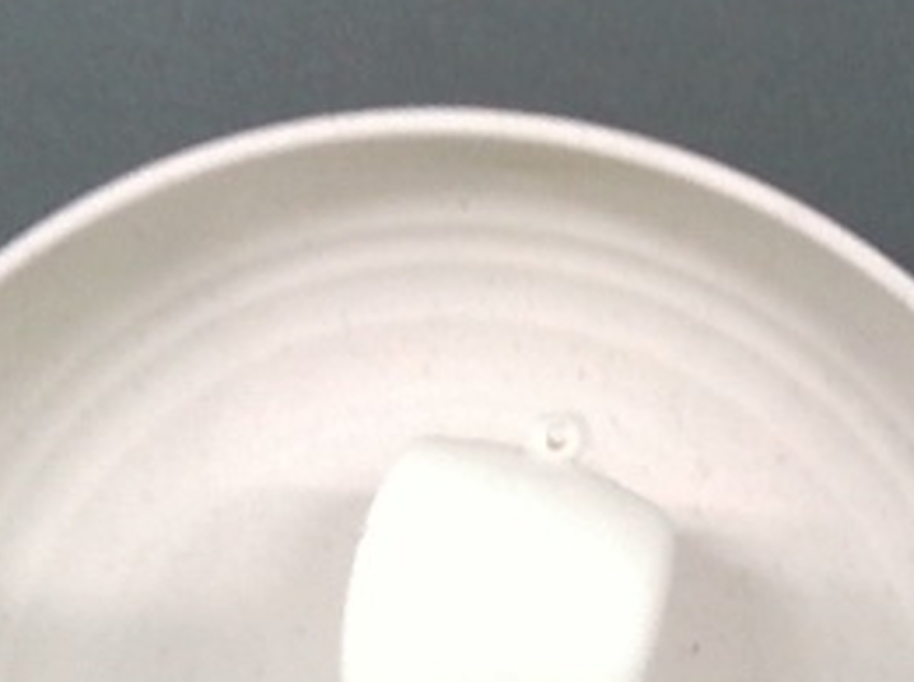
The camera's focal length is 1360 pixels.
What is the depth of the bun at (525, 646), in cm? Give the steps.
True span ≈ 3.3 cm
Edge pixels: (349, 598), (643, 678)
Span in pixels = √((643 − 349)² + (678 − 598)²) = 305 px
Depth = focal length × true span / span in pixels = 1360 × 3.3 / 305 = 14.7 cm
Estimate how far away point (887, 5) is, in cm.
19.9
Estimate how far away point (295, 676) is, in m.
0.205
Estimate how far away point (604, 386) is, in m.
0.197
